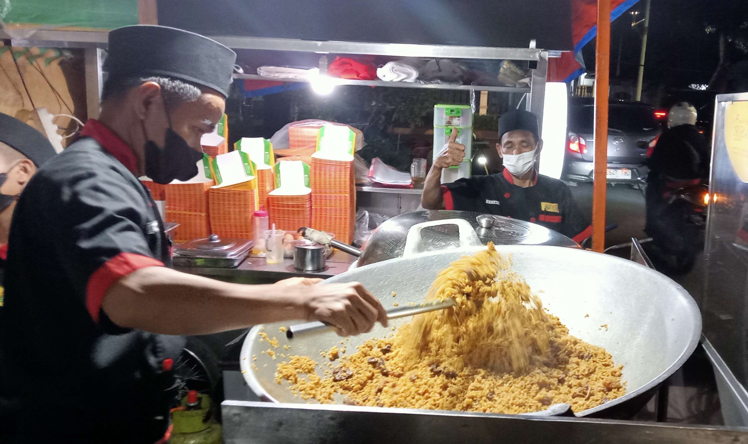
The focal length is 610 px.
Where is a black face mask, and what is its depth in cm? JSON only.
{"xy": [170, 159], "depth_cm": 116.8}
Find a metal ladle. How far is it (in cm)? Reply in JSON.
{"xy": [390, 314], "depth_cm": 102.9}
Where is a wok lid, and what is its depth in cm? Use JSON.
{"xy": [450, 237], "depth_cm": 154.6}
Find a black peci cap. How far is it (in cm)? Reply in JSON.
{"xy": [169, 56], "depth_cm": 110.3}
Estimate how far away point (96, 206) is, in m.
0.935
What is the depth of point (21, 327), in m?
1.071
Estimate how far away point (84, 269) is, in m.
0.918
